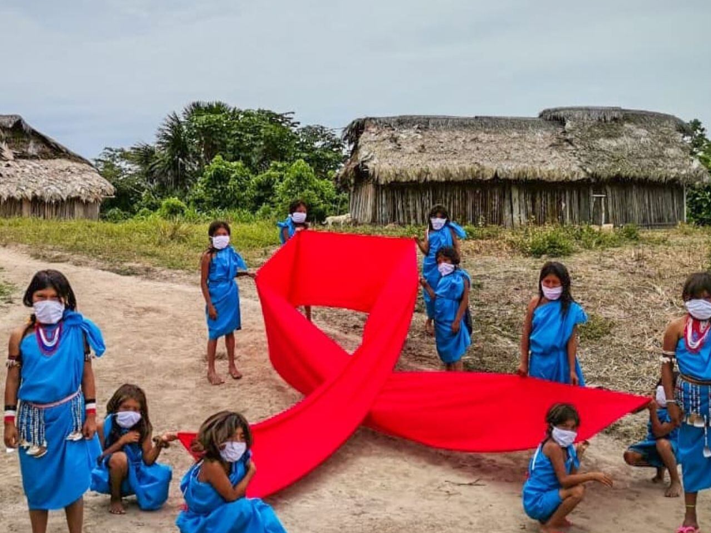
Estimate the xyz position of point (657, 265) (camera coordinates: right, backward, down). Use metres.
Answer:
(4.56, -11.97, 0.00)

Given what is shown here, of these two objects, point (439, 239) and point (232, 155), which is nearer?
point (439, 239)

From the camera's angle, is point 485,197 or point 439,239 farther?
point 485,197

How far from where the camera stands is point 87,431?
355 centimetres

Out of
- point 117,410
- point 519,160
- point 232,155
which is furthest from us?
point 232,155

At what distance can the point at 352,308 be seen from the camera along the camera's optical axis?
291 inches

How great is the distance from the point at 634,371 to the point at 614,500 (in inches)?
125

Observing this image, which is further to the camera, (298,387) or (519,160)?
(519,160)

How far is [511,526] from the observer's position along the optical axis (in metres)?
4.50

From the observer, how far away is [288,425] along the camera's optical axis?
5.10m

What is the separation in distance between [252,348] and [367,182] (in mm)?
13055

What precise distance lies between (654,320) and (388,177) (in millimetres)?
10816

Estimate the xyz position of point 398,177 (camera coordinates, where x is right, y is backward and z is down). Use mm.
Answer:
(1075, -19474, -2236)

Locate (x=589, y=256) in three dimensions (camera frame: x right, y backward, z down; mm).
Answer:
(3891, -13107, -164)

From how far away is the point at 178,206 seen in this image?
23832 millimetres

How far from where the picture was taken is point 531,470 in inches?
179

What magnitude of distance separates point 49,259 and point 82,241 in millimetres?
2256

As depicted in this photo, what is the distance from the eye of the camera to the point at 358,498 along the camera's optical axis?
4.82 meters

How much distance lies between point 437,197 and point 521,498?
1562cm

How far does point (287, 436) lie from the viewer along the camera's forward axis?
505 centimetres

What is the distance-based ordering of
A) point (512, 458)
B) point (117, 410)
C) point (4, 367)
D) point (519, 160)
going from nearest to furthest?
point (117, 410), point (512, 458), point (4, 367), point (519, 160)

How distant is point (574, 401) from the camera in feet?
16.6

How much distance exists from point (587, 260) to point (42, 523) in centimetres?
1060
